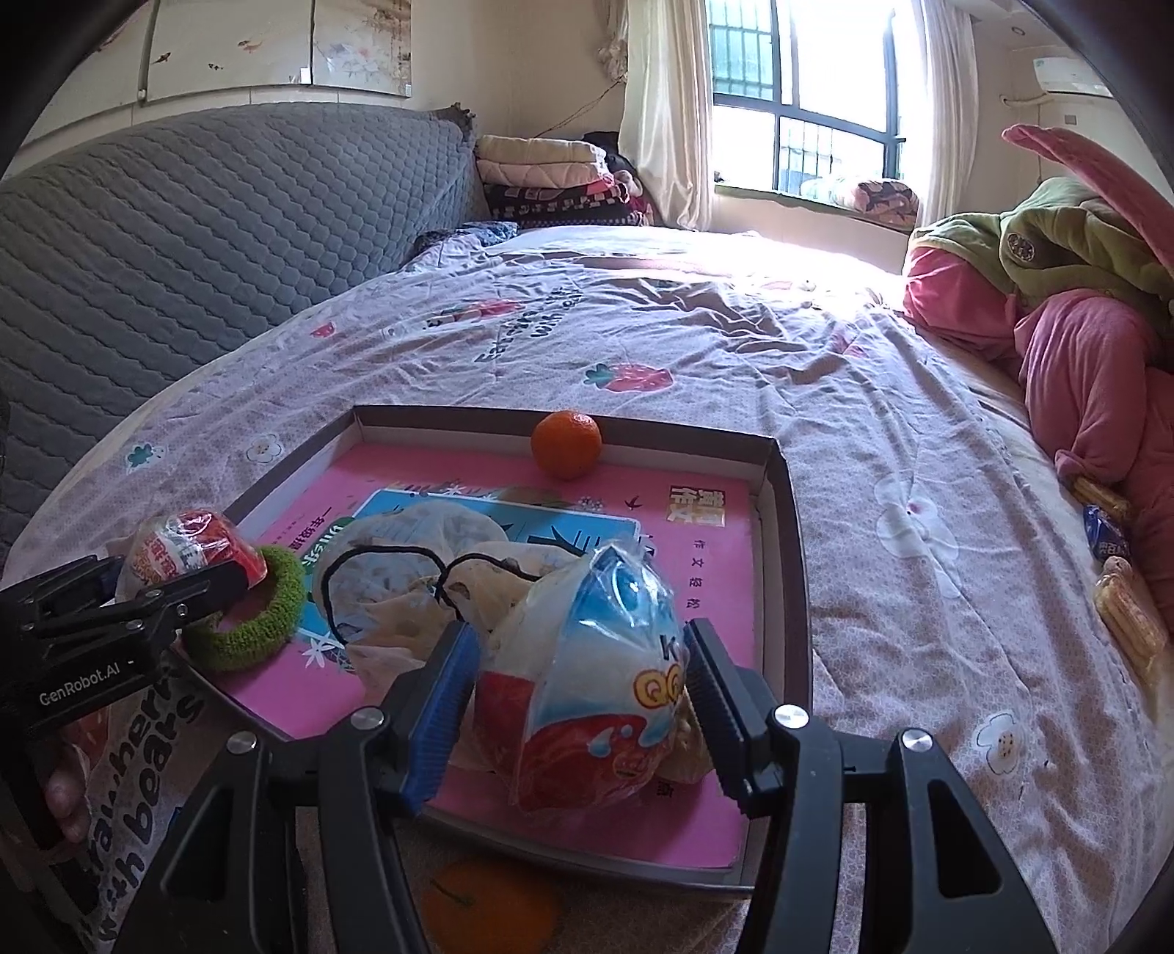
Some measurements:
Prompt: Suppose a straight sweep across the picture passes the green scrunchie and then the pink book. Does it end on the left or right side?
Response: Right

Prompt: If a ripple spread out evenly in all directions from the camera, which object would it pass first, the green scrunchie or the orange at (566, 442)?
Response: The green scrunchie

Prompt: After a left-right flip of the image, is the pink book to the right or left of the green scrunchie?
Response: Left

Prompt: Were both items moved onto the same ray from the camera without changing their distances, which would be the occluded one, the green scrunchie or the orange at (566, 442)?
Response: The orange

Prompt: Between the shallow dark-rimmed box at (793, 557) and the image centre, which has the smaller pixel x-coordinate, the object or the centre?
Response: The centre

